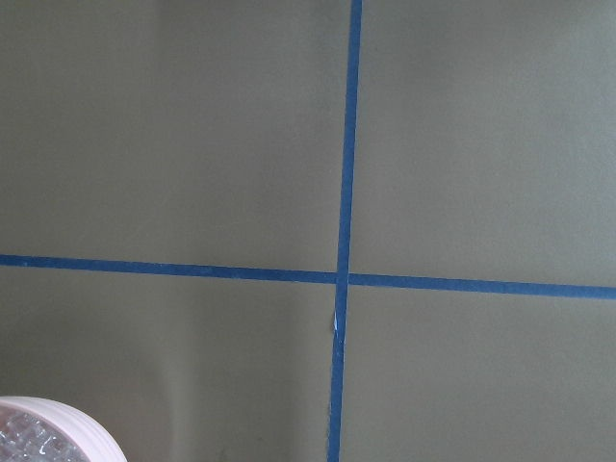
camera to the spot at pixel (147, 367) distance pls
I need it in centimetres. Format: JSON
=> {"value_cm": 39.0}
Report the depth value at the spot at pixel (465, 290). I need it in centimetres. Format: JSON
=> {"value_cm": 38.1}
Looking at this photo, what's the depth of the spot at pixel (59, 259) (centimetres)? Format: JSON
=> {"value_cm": 40.5}
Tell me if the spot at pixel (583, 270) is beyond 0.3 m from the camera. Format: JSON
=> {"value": true}
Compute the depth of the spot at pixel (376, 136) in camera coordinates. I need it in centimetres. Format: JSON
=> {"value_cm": 39.9}
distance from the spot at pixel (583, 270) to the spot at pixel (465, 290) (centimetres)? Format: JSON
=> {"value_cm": 10.1}
